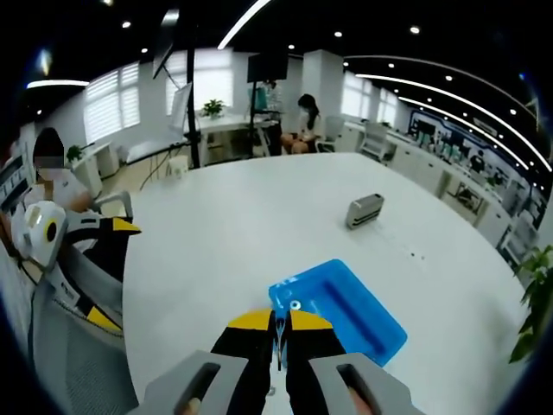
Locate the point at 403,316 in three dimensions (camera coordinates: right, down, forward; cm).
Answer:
(21.3, 16.1, 23.0)

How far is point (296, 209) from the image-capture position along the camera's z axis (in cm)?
46.1

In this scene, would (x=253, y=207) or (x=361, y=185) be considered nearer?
(x=253, y=207)

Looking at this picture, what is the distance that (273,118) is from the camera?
2.193 meters

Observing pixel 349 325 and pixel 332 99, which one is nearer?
pixel 349 325

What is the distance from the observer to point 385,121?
15.828ft

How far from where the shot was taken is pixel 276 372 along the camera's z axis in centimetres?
17.3

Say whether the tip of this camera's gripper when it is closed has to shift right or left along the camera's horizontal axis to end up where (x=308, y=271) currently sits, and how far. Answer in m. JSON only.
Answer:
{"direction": "right", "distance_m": 0.038}

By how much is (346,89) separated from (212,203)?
5581 mm

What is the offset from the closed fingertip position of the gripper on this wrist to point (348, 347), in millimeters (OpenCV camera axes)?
(93, 113, 72)

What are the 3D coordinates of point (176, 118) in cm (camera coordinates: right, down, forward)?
(-44.3, -45.0, 60.8)

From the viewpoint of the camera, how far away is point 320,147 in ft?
6.673

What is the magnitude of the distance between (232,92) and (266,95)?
2.829 metres

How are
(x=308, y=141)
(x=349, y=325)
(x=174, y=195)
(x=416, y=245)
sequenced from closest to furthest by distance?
(x=349, y=325) < (x=416, y=245) < (x=174, y=195) < (x=308, y=141)

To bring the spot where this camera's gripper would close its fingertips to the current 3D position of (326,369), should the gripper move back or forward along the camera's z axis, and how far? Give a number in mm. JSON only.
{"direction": "back", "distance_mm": 80}

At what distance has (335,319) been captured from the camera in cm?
23.5

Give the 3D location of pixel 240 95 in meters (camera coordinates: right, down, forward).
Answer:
(-0.909, -2.998, 3.520)

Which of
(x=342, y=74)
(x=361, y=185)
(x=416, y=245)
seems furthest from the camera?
(x=342, y=74)

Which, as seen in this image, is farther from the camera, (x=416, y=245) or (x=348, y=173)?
(x=348, y=173)

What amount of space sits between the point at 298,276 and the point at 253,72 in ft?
6.620

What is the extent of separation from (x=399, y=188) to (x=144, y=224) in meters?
0.923

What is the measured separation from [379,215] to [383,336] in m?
0.359

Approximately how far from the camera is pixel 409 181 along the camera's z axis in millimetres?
749

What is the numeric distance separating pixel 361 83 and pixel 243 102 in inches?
144.02

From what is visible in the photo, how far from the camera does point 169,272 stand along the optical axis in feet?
0.916

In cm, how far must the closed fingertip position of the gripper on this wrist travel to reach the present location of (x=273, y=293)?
9.7

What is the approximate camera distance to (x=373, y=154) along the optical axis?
2.465 meters
